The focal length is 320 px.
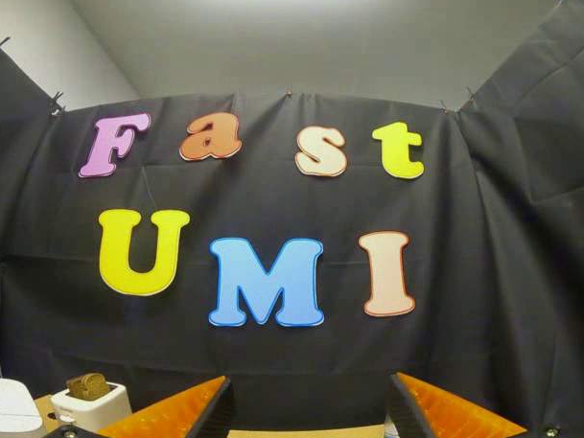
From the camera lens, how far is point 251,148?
3.578 ft

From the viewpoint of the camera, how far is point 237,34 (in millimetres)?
2046

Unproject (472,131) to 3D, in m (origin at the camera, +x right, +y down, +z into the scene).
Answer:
(0.749, -0.443, 1.097)

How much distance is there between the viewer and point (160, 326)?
858 mm

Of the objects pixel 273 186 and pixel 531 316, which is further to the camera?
pixel 273 186

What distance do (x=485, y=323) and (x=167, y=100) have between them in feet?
5.007

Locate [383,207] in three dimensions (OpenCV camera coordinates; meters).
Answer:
(0.316, -0.049, 1.039)

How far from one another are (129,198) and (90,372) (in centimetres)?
71.4

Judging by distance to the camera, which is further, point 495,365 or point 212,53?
point 212,53

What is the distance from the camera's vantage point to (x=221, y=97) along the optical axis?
1.157m

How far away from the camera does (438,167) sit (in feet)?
3.572

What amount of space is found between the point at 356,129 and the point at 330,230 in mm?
495

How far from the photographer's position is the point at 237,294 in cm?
91.1

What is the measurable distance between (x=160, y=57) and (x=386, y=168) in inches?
100.68

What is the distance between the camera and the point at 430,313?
890mm

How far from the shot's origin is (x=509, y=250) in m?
0.794

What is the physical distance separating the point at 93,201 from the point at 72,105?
1.978 metres

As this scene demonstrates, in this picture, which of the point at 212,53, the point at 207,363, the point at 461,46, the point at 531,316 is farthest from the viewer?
the point at 212,53

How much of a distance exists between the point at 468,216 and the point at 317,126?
0.684m

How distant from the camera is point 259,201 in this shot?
1027 mm

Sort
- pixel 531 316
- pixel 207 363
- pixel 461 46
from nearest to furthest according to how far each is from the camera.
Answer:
pixel 531 316, pixel 207 363, pixel 461 46

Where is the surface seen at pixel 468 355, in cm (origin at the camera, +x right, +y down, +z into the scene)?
(55.0, 47.1, 75.4)
